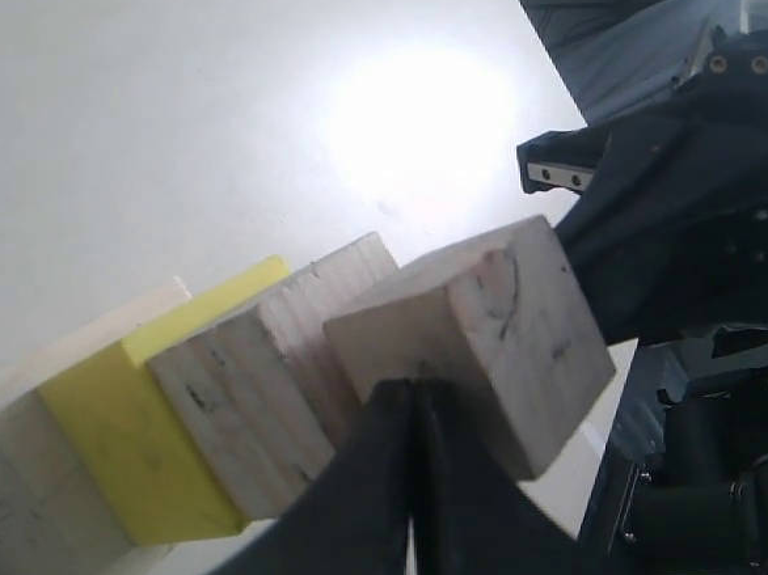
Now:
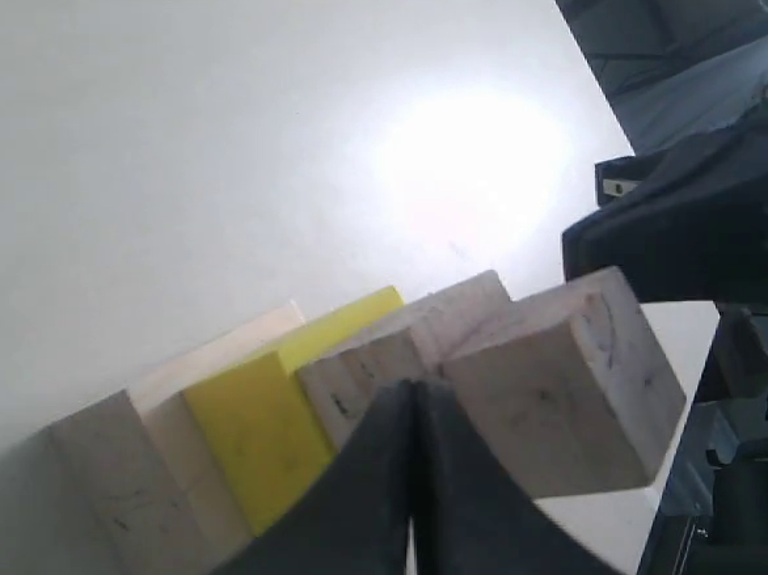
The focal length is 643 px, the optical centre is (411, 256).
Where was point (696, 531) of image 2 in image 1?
[640, 475]
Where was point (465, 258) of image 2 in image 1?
[394, 218]
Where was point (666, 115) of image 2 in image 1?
[610, 62]
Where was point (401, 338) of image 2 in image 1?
[249, 319]
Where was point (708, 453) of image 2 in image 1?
[658, 393]
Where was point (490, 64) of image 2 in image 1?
[415, 11]
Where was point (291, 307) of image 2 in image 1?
[174, 283]
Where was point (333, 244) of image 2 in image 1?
[242, 210]
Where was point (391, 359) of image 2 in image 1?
[239, 343]
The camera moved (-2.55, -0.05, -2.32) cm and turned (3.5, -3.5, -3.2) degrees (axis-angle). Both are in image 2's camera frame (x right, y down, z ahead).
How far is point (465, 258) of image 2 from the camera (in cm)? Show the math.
Match in image 1: (394, 218)
Lens distortion: small
Without the rotation = (394, 218) rotated by (-3.5, 3.5, 3.2) degrees = (434, 258)
Disparity in x = 434 - 465 = -31 px
Pixels from centre = 434 - 411 = 23 px
Depth = (focal length * move right - pixels from centre * move ahead) / disparity = (643 * (-2.55) - 23 * (-2.32)) / (-31) = (-1639.65 - (-53.36)) / (-31) = -1586.29 / (-31) = 51.2 cm
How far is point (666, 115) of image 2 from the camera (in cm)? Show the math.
Match in image 1: (610, 62)
Lens distortion: small
Without the rotation = (610, 62) rotated by (-3.5, 3.5, 3.2) degrees = (660, 113)
Disparity in x = 660 - 666 = -6 px, too small to triangulate
Depth: about 200.1 cm
